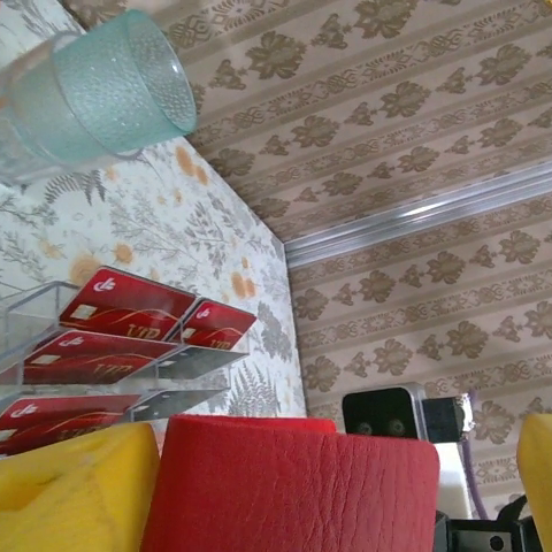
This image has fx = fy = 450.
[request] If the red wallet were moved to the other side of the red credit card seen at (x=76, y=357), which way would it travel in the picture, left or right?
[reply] left
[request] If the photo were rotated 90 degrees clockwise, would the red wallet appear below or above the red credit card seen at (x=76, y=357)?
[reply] below
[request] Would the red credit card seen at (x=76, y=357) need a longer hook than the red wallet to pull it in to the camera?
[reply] yes
